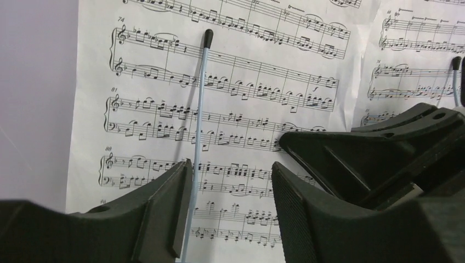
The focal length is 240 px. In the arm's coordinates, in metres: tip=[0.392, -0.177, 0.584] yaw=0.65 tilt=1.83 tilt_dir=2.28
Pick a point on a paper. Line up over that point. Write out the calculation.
Paper: pixel (289, 44)
Where the gripper would land: (207, 244)
Offset right in the picture: about 0.033 m
Offset up in the picture: about 0.074 m
Picture right, in the arm's axes = (cos(yaw), sin(yaw)) = (cos(0.65), sin(0.65)) = (0.796, 0.605)
Picture up, in the arm's axes = (-sin(yaw), cos(yaw)) = (-0.605, 0.796)
Move = offset right * picture right + offset up * picture up = 0.033 * (0.796, 0.605) + 0.074 * (-0.605, 0.796) = (-0.019, 0.079) m
Goal = tip + move = (0.392, -0.177) + (-0.019, 0.079) = (0.373, -0.098) m
Length of the move = sqrt((-0.019)^2 + 0.079^2) = 0.081 m
Lined up before the move (within 0.02 m)? 0.081 >= 0.02, so no
